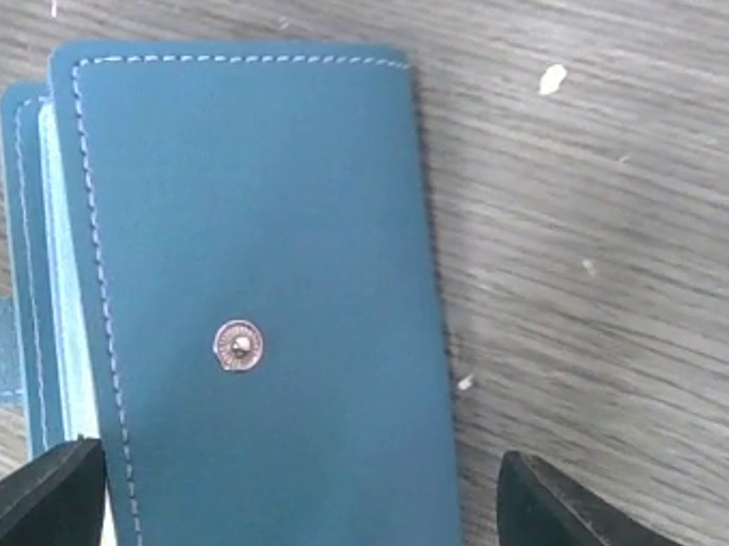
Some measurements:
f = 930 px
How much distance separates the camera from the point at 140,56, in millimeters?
154 mm.

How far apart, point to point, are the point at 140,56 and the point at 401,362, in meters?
0.071 m.

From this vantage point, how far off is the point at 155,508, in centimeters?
14.3 cm.

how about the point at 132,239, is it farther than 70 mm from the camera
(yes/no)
Yes.

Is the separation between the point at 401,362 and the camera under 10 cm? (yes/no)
No.

